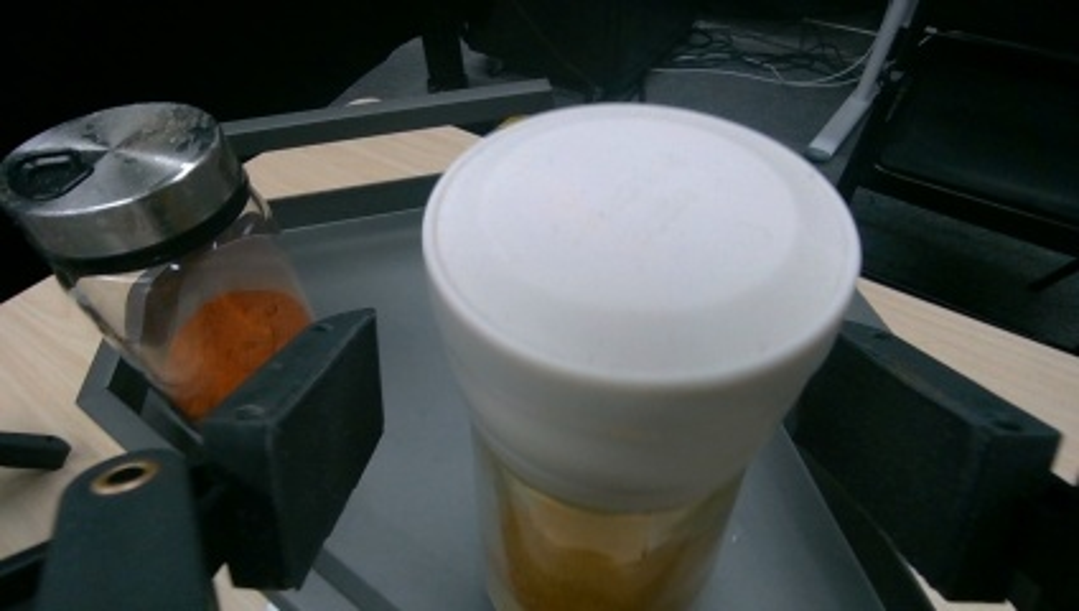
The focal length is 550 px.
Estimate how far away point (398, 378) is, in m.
0.219
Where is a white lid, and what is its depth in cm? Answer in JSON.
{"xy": [642, 255], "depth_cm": 7.2}
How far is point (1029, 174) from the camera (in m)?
0.835
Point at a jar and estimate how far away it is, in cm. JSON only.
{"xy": [133, 202], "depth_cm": 12.9}
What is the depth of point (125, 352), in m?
0.162
